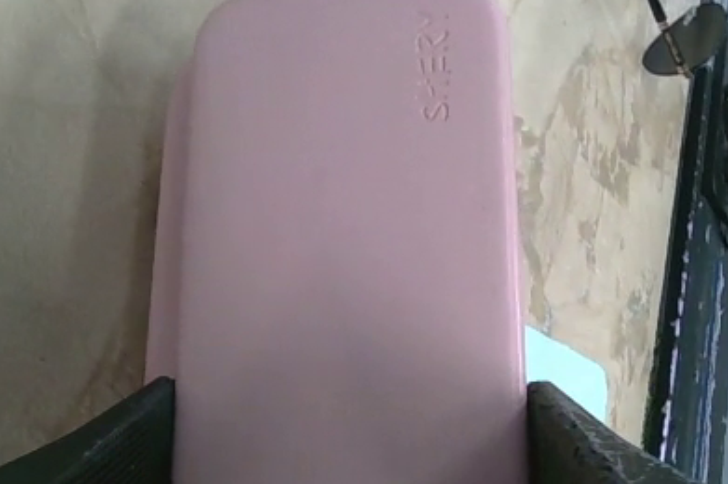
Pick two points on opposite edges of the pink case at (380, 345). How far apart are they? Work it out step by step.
Real size ≈ 7.7 cm
Opposite edges: (149, 345), (522, 345)
Apparent size = 522 - 149 = 373 px
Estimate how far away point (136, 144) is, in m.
0.20
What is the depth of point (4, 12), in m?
0.17
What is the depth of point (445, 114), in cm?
14.5
